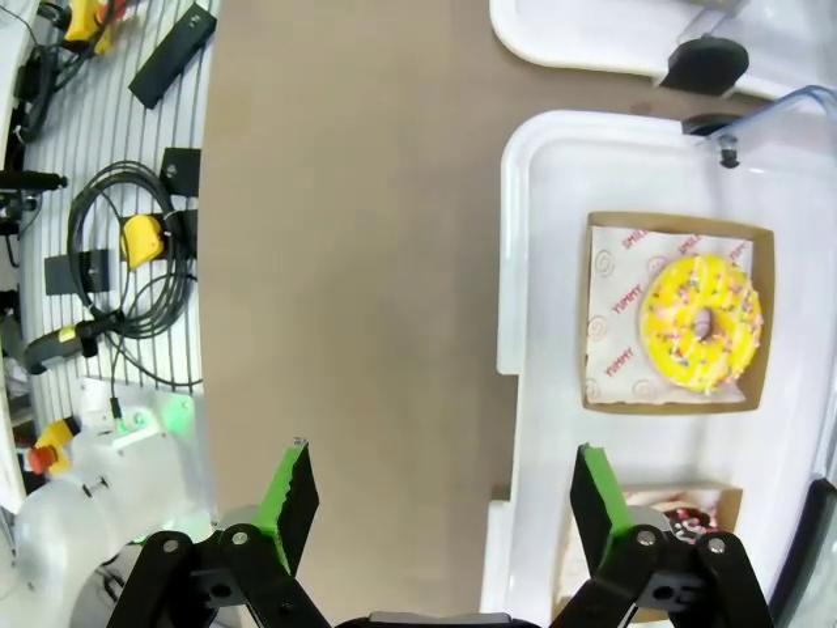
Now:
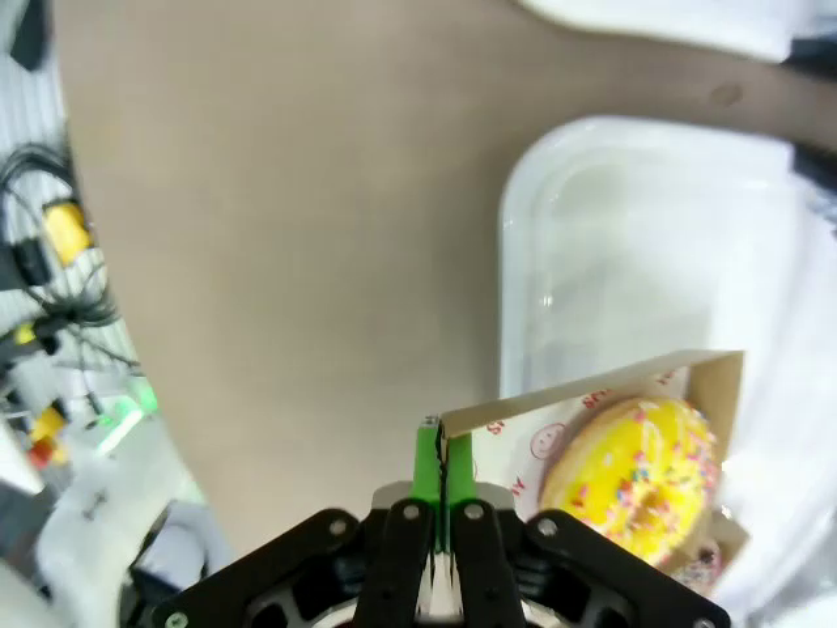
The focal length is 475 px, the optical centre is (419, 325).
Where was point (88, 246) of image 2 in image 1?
[153, 257]
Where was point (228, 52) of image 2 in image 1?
[339, 79]
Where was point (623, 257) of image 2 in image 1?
[586, 211]
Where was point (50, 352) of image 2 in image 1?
[86, 355]
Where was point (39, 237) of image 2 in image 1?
[109, 250]
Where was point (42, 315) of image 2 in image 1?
[88, 319]
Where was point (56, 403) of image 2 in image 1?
[69, 419]
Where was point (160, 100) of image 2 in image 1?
[284, 103]
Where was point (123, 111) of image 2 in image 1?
[253, 109]
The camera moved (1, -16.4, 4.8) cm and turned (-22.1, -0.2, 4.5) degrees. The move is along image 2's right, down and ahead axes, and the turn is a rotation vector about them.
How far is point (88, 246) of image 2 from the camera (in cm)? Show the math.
Same point in image 1: (153, 257)
Lens distortion: too large to triangulate
Depth ≈ 40.2 cm
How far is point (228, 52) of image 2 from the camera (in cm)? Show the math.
Same point in image 1: (339, 79)
Lens distortion: too large to triangulate
Depth ≈ 18.6 cm
